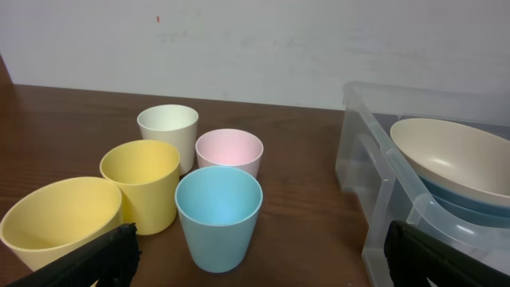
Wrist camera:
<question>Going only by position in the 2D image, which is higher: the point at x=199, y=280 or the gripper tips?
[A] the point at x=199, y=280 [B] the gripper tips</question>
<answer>B</answer>
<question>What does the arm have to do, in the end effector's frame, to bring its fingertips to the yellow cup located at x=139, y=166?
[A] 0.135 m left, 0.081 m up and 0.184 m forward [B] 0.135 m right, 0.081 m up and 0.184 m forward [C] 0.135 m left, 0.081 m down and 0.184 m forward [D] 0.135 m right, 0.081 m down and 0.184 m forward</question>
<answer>C</answer>
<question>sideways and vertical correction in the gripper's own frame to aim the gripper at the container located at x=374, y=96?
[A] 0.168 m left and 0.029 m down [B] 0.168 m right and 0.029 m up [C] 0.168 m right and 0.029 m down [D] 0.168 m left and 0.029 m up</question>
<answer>C</answer>
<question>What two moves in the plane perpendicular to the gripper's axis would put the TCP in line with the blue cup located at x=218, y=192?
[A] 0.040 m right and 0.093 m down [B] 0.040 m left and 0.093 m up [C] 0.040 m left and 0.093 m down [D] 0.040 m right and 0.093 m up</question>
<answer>C</answer>
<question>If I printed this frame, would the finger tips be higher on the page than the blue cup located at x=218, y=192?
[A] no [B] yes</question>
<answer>A</answer>
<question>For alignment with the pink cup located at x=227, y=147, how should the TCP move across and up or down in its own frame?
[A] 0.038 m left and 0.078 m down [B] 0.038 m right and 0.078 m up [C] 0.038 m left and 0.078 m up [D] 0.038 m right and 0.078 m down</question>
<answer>A</answer>
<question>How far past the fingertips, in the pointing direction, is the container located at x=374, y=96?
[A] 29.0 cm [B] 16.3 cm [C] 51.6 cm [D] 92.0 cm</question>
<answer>A</answer>
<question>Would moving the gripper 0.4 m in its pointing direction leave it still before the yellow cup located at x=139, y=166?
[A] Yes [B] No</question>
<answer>B</answer>
